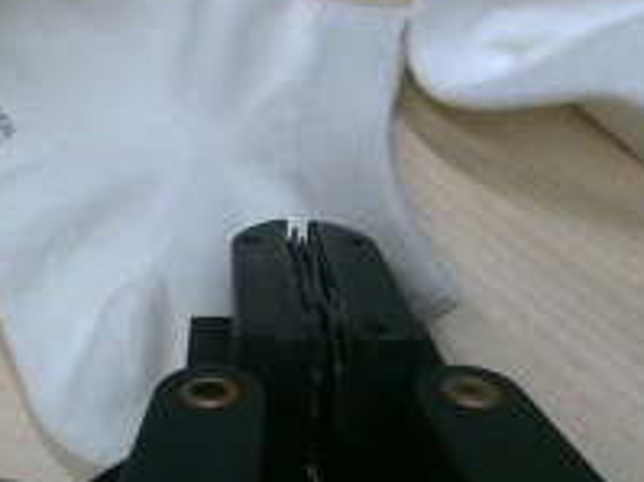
(1) How far away does the surface at (x=315, y=114) sit from the point where this was shot? Roughly is fine.
Solution: 11 centimetres
(2) How much distance separates the camera from the surface at (x=131, y=79)? Roughly is fine.
Solution: 12 centimetres
(3) From where the camera stands, is the surface at (x=635, y=1) or the surface at (x=328, y=305) closer?
Solution: the surface at (x=328, y=305)
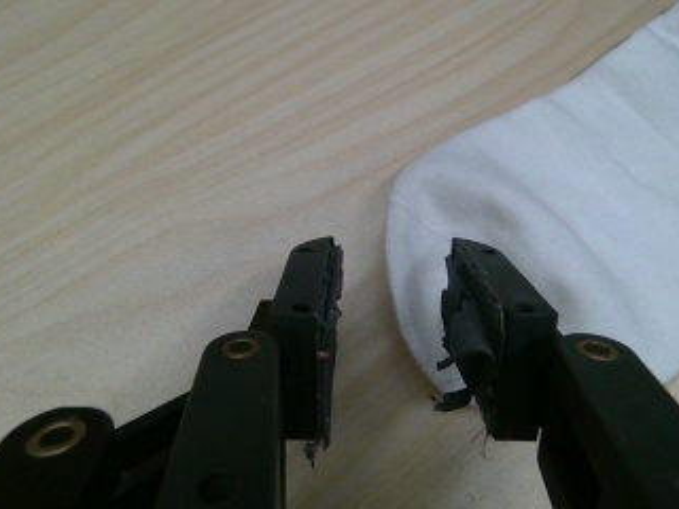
(4) How far away does the surface at (x=654, y=153) sit from the point where this was shot? Roughly is fine.
Solution: 14 centimetres
(5) How much distance separates the camera from the surface at (x=523, y=249)? Roughly is fine.
Solution: 12 centimetres
(6) From where the camera stands, is the surface at (x=654, y=88) or the surface at (x=614, y=378) closer?
Solution: the surface at (x=614, y=378)
